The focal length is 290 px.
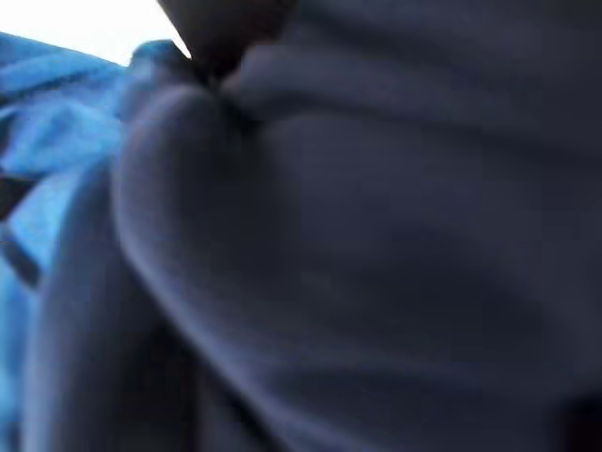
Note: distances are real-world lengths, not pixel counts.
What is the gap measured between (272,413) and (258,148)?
6.8cm

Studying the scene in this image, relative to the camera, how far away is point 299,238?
77mm

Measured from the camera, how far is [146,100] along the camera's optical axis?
3.82 inches

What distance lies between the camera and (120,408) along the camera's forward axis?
6.6cm

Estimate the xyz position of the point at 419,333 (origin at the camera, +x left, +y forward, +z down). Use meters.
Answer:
(-0.027, 0.071, 0.022)

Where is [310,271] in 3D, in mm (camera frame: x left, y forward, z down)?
(-1, 75, 7)

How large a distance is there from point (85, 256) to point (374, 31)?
0.328 feet

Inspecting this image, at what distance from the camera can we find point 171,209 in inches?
2.83

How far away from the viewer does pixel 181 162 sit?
0.247 feet

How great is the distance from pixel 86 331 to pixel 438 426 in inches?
3.29

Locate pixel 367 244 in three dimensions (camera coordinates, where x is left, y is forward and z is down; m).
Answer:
(-0.016, 0.078, 0.000)

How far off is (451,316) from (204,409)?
0.063 meters

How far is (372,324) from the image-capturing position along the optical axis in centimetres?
7.1

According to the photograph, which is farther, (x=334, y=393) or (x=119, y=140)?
(x=119, y=140)

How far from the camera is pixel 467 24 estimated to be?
8.0 cm

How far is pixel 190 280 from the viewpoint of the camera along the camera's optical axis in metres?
0.069

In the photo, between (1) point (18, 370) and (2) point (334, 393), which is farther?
(1) point (18, 370)

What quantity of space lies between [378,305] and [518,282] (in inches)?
1.41

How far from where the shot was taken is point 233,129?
8.7 cm

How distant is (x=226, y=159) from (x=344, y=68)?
0.043 metres
